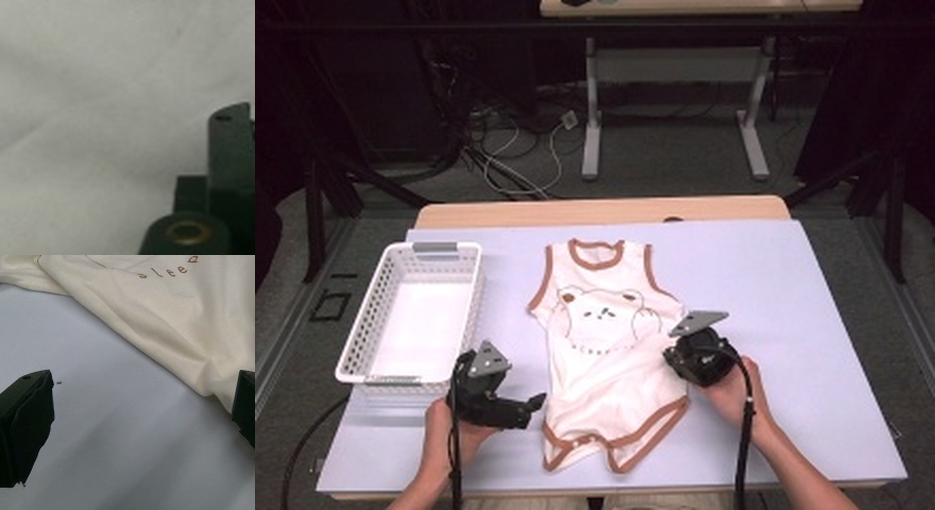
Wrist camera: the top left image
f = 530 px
Going straight from the surface at (15,200) to the surface at (231,226) covers 4cm.
From the viewpoint of this photo, the surface at (144,59) is 11cm away.
Comparing how far the surface at (15,200) and the surface at (231,226) are from the camera, the nearer is the surface at (231,226).
The range from the camera to the surface at (207,98) is 10cm.
A string stretched from the surface at (217,171) to the surface at (144,59) would measure 4cm.
